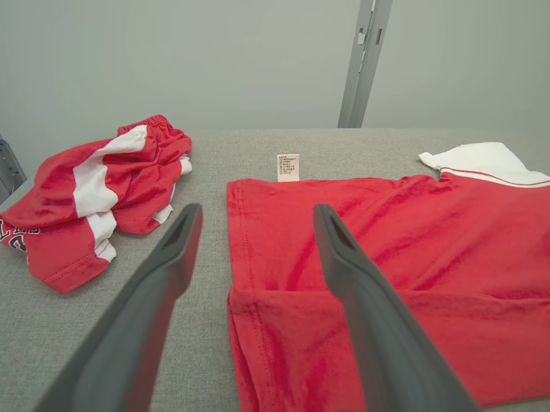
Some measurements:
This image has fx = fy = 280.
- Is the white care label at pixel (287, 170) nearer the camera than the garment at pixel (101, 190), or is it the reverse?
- The garment
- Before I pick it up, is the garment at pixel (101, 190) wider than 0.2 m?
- No
